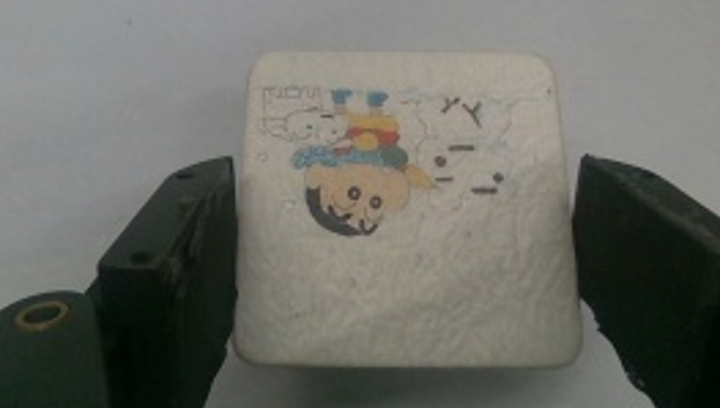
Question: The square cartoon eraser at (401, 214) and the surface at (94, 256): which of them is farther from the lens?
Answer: The surface at (94, 256)

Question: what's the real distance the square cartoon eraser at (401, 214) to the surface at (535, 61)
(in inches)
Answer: About 1.4 inches

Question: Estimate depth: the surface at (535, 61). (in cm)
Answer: About 10.0 centimeters

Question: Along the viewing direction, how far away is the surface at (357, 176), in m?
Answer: About 0.092 meters

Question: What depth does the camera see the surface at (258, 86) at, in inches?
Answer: About 3.8 inches

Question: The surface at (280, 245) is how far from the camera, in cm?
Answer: About 9.0 centimeters

